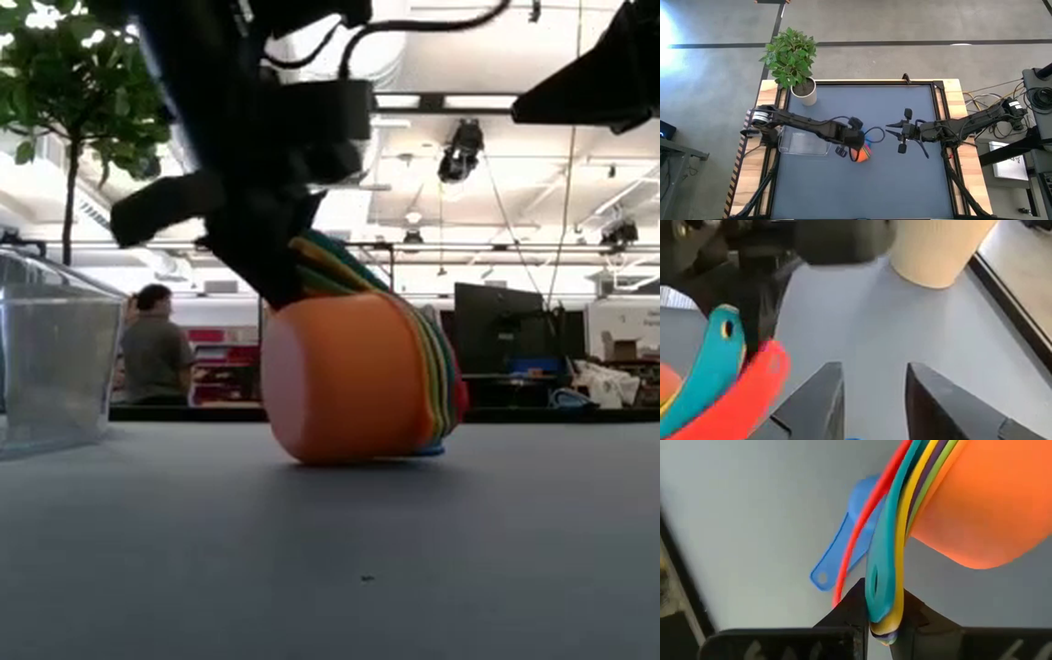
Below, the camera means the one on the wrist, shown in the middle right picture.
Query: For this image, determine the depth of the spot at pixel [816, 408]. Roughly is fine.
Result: 80 mm
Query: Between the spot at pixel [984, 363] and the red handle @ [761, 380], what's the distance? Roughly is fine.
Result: 328 mm
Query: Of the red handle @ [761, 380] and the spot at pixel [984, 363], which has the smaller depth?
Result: the red handle @ [761, 380]
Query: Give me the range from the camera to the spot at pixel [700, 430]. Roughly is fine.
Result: 236 mm
